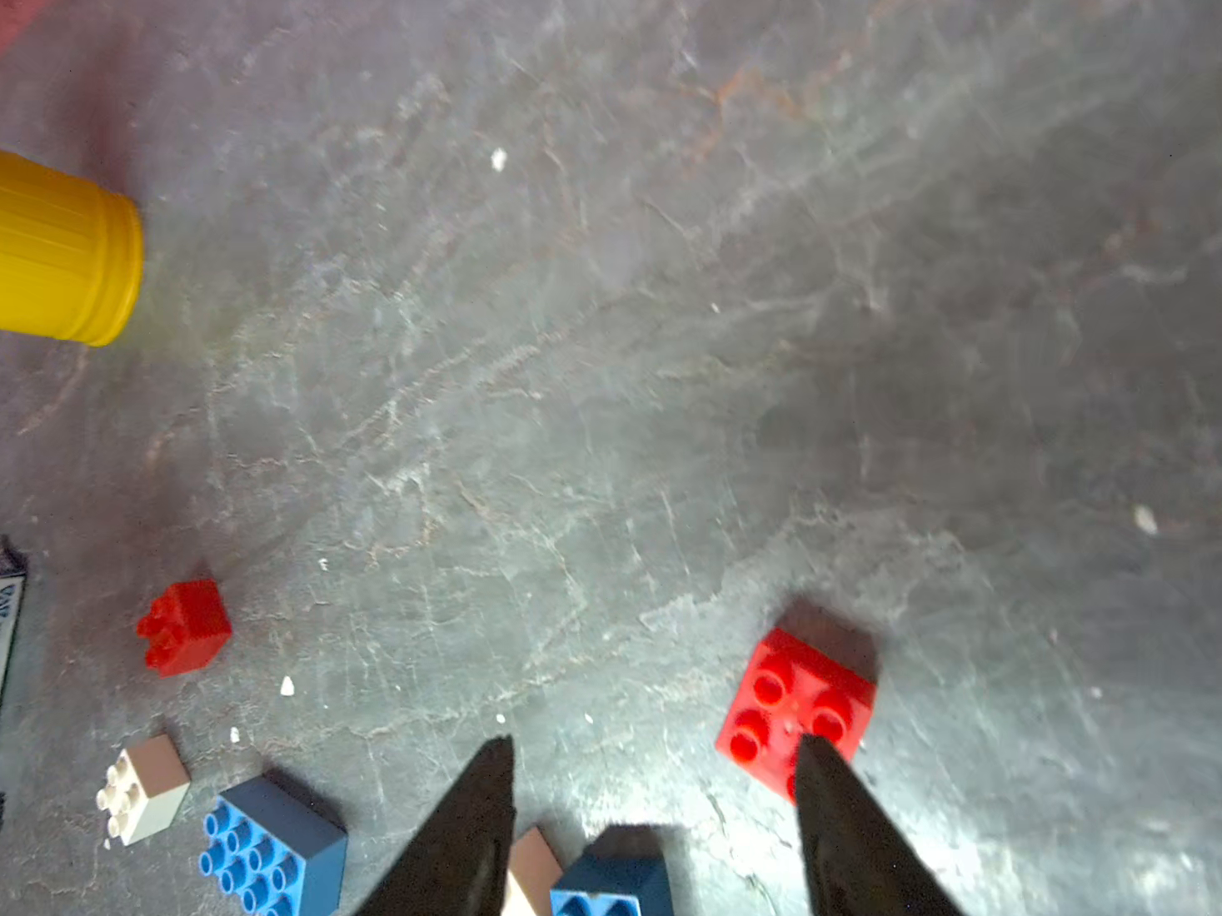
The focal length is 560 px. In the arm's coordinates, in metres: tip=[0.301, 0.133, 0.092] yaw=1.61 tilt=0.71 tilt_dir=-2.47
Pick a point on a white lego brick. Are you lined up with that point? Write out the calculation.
White lego brick: pixel (148, 780)
Spot straight below the gripper: (755, 680)
Error right in the image ≈ -0.313 m
Error up in the image ≈ -0.086 m
Image right, in the arm's axes = (cos(yaw), sin(yaw)) = (cos(1.61), sin(1.61)) = (-0.039, 0.999)
Image up, in the arm's axes = (-sin(yaw), cos(yaw)) = (-0.999, -0.039)
Move = error right × image right + error up × image up = -0.313 × (-0.039, 0.999) + (-0.086) × (-0.999, -0.039) = (0.098, -0.309) m
Goal = tip + move = (0.301, 0.133) + (0.098, -0.309) = (0.399, -0.176) m
Distance to move = √(0.098² + (-0.309)²) = 0.324 m
Lined up (within 0.02 m)? 0.324 ≥ 0.02, so no
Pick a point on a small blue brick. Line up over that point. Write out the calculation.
Small blue brick: pixel (276, 853)
Spot straight below the gripper: (755, 680)
Error right in the image ≈ -0.204 m
Error up in the image ≈ -0.091 m
Image right, in the arm's axes = (cos(yaw), sin(yaw)) = (cos(1.61), sin(1.61)) = (-0.039, 0.999)
Image up, in the arm's axes = (-sin(yaw), cos(yaw)) = (-0.999, -0.039)
Move = error right × image right + error up × image up = -0.204 × (-0.039, 0.999) + (-0.091) × (-0.999, -0.039) = (0.099, -0.200) m
Goal = tip + move = (0.301, 0.133) + (0.099, -0.200) = (0.400, -0.067) m
Distance to move = √(0.099² + (-0.200)²) = 0.223 m
Lined up before the move (within 0.02 m)? 0.223 ≥ 0.02, so no
